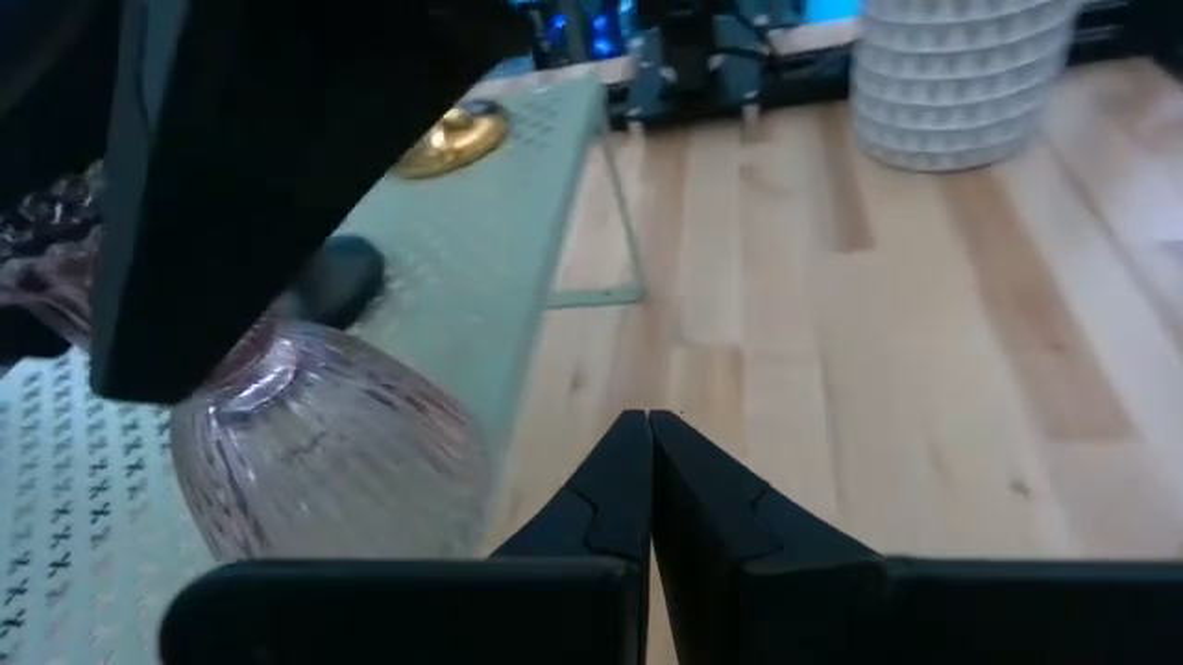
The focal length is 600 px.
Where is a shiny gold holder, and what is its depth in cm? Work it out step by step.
Location: (470, 130)
Endpoints: (397, 174), (503, 111)
Apparent size = √((503 - 397)² + (174 - 111)²) = 123 px
Actual size ≈ 6.2 cm
Depth = focal length · actual size / apparent size = 600 · 6.2 / 123 = 30.2 cm
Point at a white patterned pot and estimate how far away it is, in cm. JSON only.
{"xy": [958, 58], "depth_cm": 38.2}
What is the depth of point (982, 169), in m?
0.43
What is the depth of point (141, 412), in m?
0.21
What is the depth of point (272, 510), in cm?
12.2
